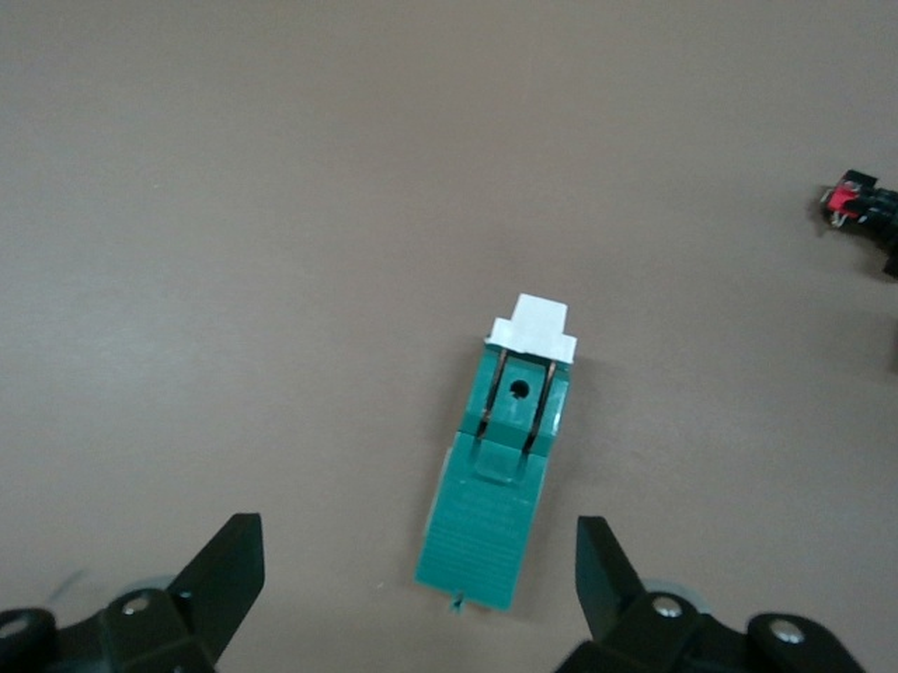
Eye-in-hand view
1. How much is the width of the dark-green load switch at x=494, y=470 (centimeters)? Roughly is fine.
4 cm
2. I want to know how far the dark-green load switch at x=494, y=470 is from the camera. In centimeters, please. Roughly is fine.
24 cm
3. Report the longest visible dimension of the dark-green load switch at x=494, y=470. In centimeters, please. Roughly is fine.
14 cm
